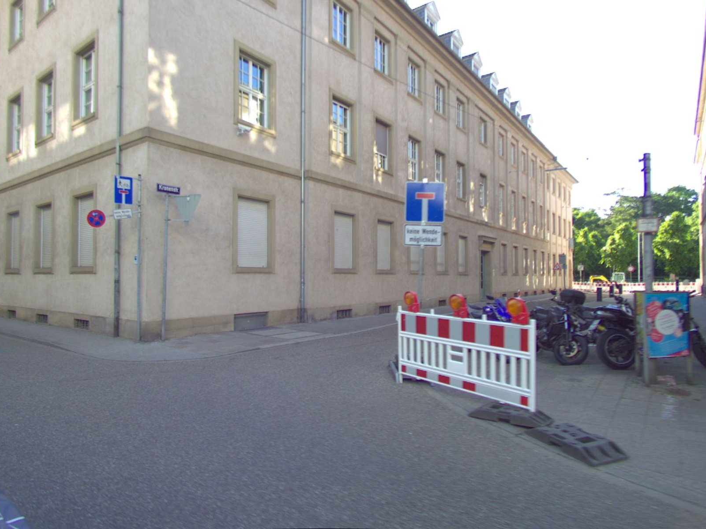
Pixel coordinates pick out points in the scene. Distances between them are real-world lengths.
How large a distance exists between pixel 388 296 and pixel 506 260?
17.0m

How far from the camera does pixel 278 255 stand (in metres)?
13.8

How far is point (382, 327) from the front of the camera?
1469 cm

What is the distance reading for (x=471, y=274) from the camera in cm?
2666

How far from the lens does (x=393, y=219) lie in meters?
19.2

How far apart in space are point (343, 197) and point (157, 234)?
750cm

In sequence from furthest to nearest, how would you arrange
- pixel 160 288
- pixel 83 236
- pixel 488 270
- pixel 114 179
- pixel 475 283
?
1. pixel 488 270
2. pixel 475 283
3. pixel 83 236
4. pixel 114 179
5. pixel 160 288

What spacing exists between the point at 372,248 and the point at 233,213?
22.8 feet

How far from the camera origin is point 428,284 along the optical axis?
72.0 feet

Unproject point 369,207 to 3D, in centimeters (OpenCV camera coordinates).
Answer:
(66, -222, 1769)

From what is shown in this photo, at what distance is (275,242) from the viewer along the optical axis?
13616 mm

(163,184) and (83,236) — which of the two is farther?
(83,236)

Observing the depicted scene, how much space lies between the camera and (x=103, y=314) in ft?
37.0

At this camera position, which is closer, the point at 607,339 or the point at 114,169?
the point at 607,339

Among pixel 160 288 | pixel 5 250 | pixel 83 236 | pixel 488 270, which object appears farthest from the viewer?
pixel 488 270

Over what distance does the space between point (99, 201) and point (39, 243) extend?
462cm

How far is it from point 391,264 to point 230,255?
8675mm

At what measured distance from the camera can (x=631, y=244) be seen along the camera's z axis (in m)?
73.2

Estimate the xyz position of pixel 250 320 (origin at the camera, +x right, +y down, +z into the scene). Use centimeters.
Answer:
(-305, 163, 1302)

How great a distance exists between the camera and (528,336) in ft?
16.4

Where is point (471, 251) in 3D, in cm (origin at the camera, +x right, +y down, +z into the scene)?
(703, -75, 2672)

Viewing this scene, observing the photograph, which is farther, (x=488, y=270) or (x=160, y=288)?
(x=488, y=270)

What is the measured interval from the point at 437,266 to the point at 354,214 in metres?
7.84
